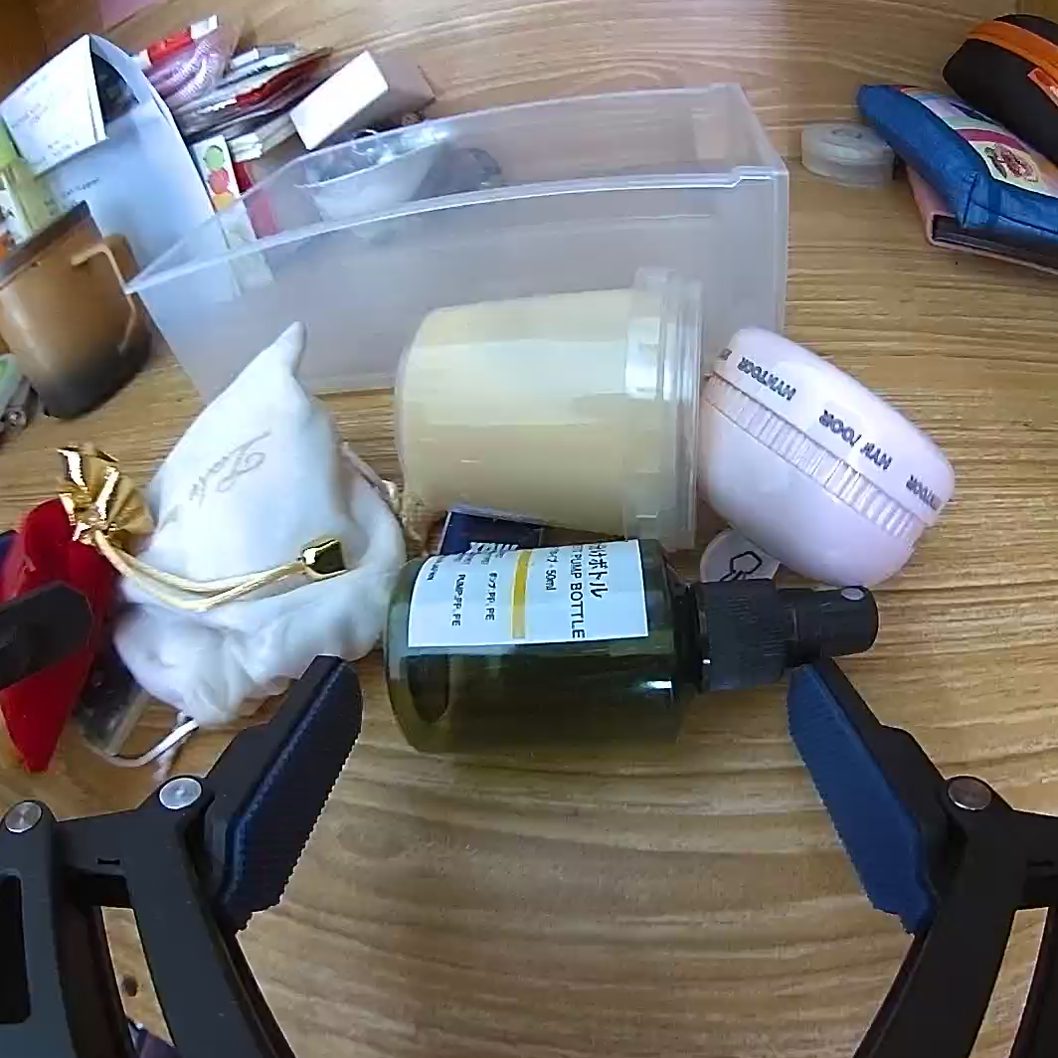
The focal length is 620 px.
Q: Starting above the green pump bottle at <550, 646>, does the gripper need to move left in the image to reach the brown mug?
Options: no | yes
A: yes
Q: For the quickest grab of the blue pouch, should the gripper parked at the left or right edge of the picture be used?
Options: right | left
A: right
Q: Moving the center of a region of interest from the brown mug over to the green pump bottle at <550, 646>, is the horizontal move to the left or right?
Options: right | left
A: right
